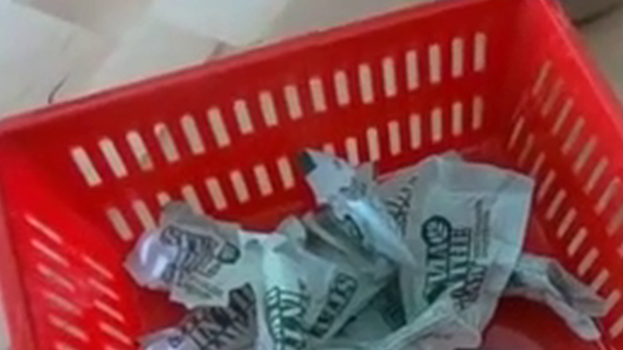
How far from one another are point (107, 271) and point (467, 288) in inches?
3.99

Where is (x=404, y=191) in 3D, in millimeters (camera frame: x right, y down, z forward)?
(27, 5, 229)

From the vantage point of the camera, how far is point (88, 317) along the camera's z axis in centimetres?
20.9

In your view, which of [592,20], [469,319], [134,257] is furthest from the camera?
[592,20]

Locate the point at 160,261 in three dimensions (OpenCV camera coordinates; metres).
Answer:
(-0.039, 0.024, 0.222)

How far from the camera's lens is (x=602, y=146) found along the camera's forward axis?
0.651ft

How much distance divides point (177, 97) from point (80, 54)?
0.095 metres

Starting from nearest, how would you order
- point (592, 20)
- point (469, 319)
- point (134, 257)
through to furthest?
point (469, 319) → point (134, 257) → point (592, 20)

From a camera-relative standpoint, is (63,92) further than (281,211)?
Yes

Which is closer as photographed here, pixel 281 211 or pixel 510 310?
pixel 510 310

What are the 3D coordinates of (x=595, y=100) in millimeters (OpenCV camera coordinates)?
(74, -20, 198)

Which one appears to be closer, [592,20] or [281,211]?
[281,211]

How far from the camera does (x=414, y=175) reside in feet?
0.772

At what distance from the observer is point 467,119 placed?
24.8cm

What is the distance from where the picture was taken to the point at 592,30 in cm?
28.1

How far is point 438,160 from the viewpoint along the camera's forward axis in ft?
0.693

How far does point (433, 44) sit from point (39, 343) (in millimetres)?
126

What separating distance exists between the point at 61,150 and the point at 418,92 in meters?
0.097

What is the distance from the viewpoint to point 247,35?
29.3 centimetres

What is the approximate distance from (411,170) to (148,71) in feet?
0.338

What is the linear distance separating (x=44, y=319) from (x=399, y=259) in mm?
82

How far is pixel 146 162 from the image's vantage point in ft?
0.740

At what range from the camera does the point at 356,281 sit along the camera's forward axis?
197mm
